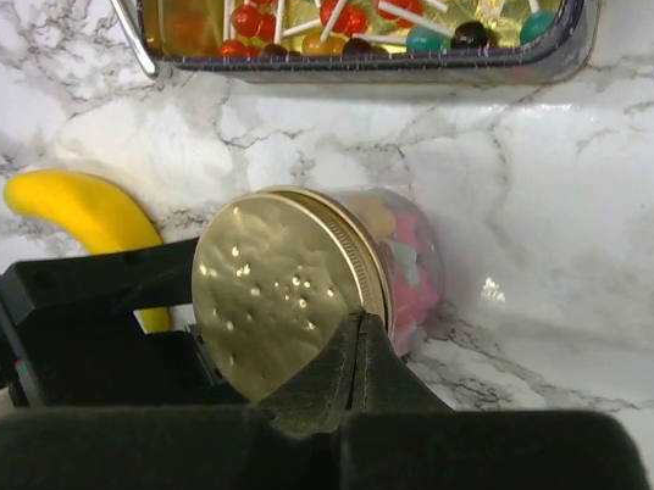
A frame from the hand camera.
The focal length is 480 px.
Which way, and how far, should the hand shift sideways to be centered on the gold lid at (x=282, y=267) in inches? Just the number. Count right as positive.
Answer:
-1.1
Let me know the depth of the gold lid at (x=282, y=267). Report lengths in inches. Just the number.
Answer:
6.4
